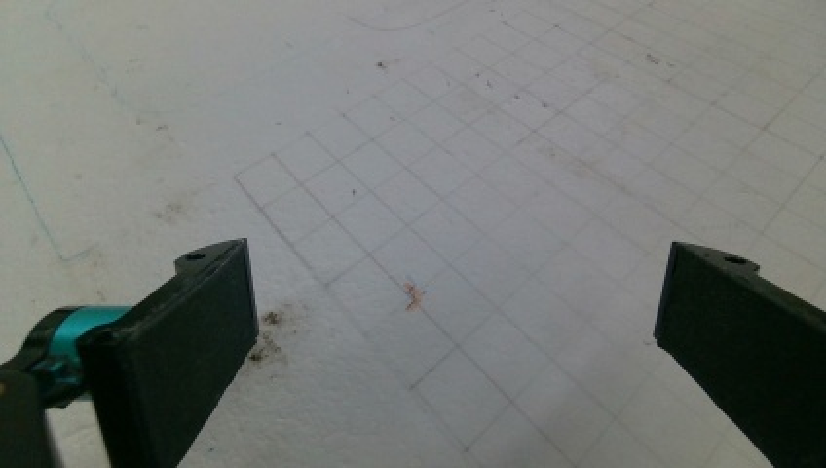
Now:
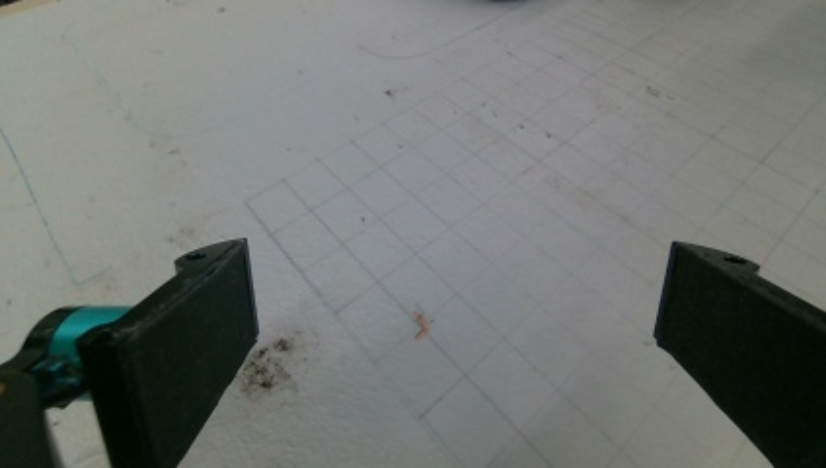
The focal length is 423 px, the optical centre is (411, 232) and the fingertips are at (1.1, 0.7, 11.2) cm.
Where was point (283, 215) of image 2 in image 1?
[272, 189]
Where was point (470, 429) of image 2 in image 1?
[462, 399]
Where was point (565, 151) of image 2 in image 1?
[561, 120]
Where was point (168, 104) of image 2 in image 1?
[155, 80]
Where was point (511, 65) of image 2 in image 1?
[506, 34]
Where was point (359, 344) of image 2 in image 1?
[349, 316]
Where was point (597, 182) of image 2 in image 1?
[593, 151]
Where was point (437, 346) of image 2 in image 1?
[429, 317]
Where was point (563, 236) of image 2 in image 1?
[559, 206]
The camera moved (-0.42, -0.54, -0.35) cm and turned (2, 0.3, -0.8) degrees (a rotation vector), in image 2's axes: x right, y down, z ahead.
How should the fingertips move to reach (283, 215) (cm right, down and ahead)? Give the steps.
Same point in image 1: (272, 189)
Lens distortion: small
With the camera's turn undone = (272, 189) rotated by (-2, -0.3, 0.8) degrees = (270, 202)
Disparity in x = 270 - 283 = -13 px
Pixels from centre = 270 - 411 = -141 px
Depth = (focal length * move right - pixels from centre * move ahead) / disparity = (423 * (-0.42) - (-141) * (-0.35)) / (-13) = (-177.66 - 49.35) / (-13) = -227.01 / (-13) = 17.5 cm
Right of the camera = (x - centre x) * depth / focal length = (283 - 411) * 17.5 / 423 = -5.3 cm
Down from the camera = (y - centre y) * depth / focal length = (215 - 232) * 17.5 / 423 = -0.7 cm
Offset = (right, down, depth) - fingertips = (-5.3, -0.7, 17.5) - (1.1, 0.7, 11.2) = (-6.4, -1.4, 6.3) cm
Between the fingers? no
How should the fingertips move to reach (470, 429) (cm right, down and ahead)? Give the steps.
Same point in image 1: (462, 399)
Lens distortion: small
With the camera's turn undone = (462, 399) rotated by (-2, -0.3, 0.8) degrees = (458, 417)
Disparity in x = 458 - 470 = -12 px
Pixels from centre = 458 - 411 = 47 px
Depth = (focal length * move right - pixels from centre * move ahead) / disparity = (423 * (-0.42) - 47 * (-0.35)) / (-12) = (-177.66 - (-16.45)) / (-12) = -161.21 / (-12) = 13.4 cm
Right of the camera = (x - centre x) * depth / focal length = (470 - 411) * 13.4 / 423 = 1.9 cm
Down from the camera = (y - centre y) * depth / focal length = (429 - 232) * 13.4 / 423 = 6.2 cm
Offset = (right, down, depth) - fingertips = (1.9, 6.2, 13.4) - (1.1, 0.7, 11.2) = (0.8, 5.5, 2.2) cm
Between the fingers? no
